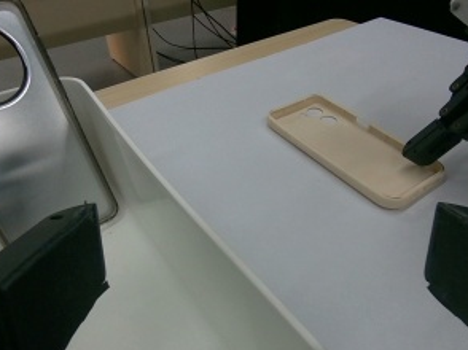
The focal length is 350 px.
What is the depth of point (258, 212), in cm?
28.1
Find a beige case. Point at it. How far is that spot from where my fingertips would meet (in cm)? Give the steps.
Where the fingertips would meet: at (266, 214), depth: about 11.4 cm
Beige case: at (352, 148), depth: about 34.2 cm
Forward = object depth - fingertip depth = 34.2 - 11.4 = 22.8 cm
Right of the fingertips: about 10.5 cm
Down from the fingertips: about -5.0 cm
Straight-line distance = sqrt(forward^2 + right^2 + down^2) = sqrt(22.8^2 + 10.5^2 + (-5.0)^2) = 25.6 cm
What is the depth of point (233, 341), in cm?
18.6
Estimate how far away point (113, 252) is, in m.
0.249
